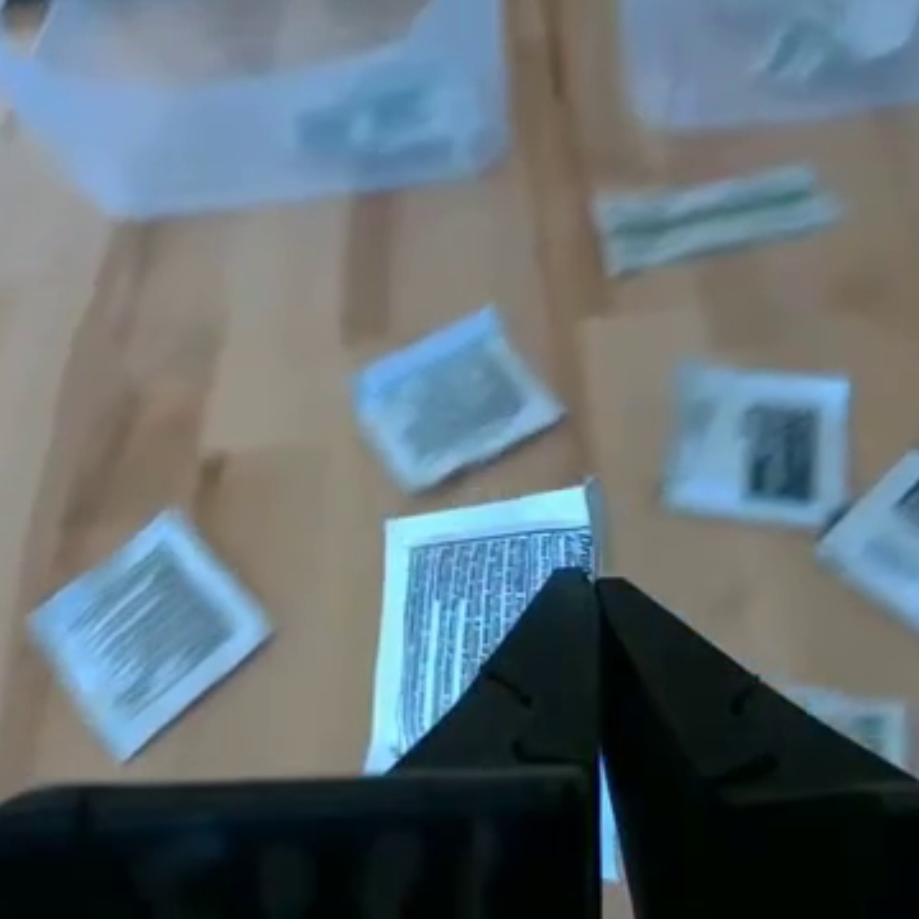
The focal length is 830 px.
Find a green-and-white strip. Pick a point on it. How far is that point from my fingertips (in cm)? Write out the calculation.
Where the fingertips would meet: pixel (604, 611), depth ≈ 11.0 cm
Green-and-white strip: pixel (664, 228), depth ≈ 31.6 cm
Ahead = object depth - fingertip depth = 31.6 - 11.0 = 20.6 cm
Right of the fingertips ≈ 4.2 cm
Down from the fingertips ≈ -11.0 cm
Distance = sqrt(ahead^2 + right^2 + down^2) = sqrt(20.6^2 + 4.2^2 + (-11.0)^2) = 23.7 cm
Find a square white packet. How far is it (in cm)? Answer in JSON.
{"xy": [154, 624], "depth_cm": 24.2}
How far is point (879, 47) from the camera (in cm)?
32.2
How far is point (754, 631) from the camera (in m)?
0.227
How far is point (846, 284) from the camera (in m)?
0.293
